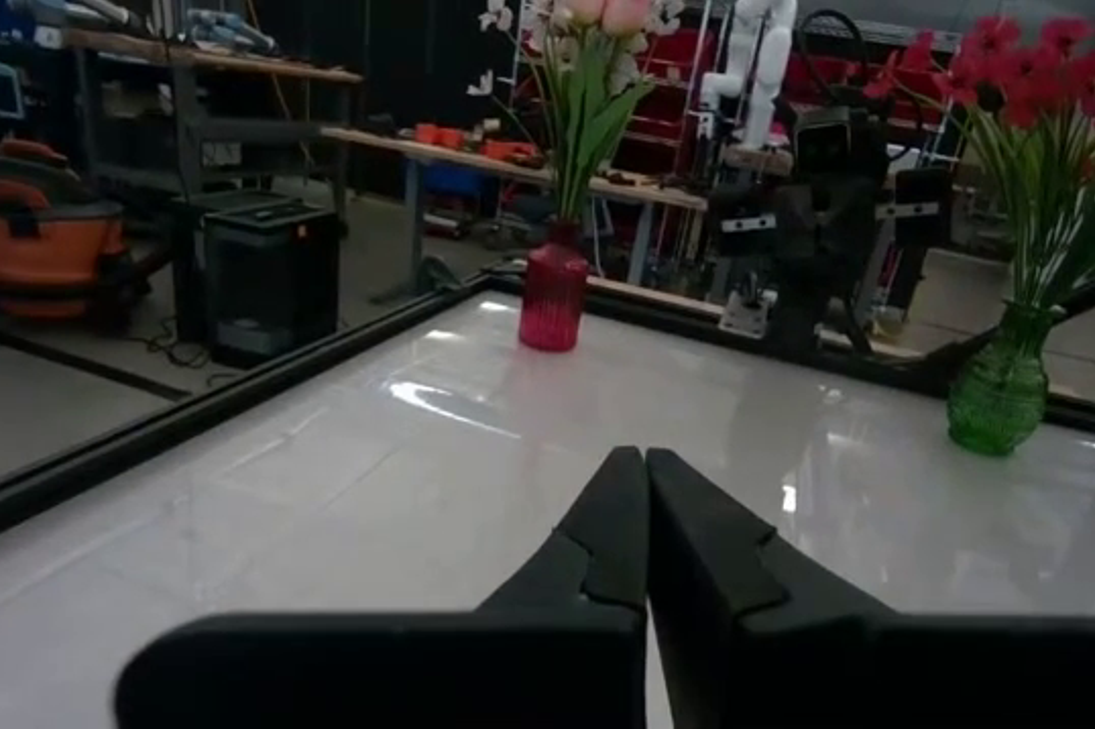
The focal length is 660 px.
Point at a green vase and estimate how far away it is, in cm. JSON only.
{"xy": [1000, 389], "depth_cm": 55.5}
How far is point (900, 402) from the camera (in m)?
0.675
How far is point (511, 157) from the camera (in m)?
2.975
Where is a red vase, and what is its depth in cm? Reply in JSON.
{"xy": [556, 263], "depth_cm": 62.2}
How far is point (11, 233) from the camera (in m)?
2.182
